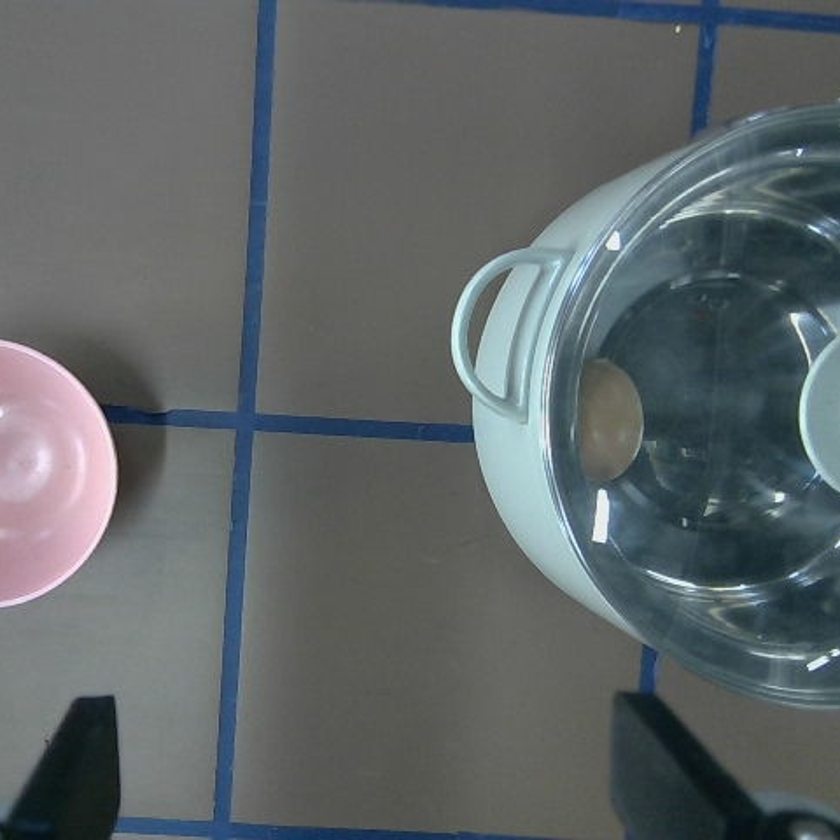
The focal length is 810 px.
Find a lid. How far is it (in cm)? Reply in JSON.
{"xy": [699, 410], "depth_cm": 42.0}
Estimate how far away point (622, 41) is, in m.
0.445
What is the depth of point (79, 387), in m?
0.403
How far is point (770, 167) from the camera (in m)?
0.334
